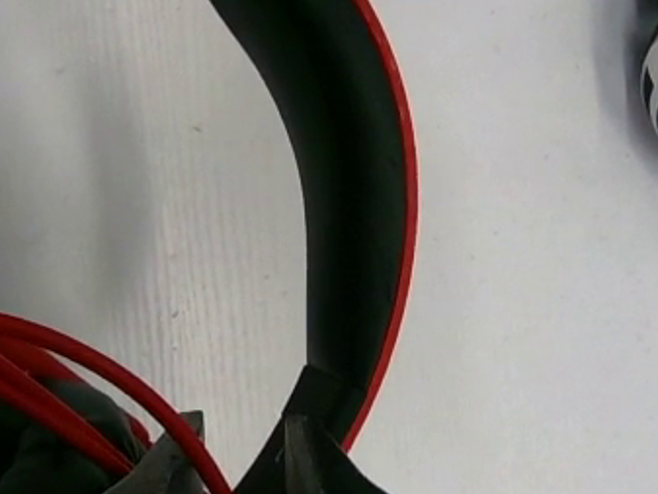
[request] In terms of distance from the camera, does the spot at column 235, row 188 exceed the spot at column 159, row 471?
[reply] Yes.
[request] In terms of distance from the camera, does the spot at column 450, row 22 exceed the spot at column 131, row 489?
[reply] Yes.
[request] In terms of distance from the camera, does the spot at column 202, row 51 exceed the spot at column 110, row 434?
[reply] Yes.
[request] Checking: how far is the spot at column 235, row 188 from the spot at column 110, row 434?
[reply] 7.4 inches.
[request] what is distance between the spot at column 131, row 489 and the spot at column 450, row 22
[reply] 11.6 inches.
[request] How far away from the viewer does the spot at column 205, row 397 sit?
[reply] 12.4 inches.
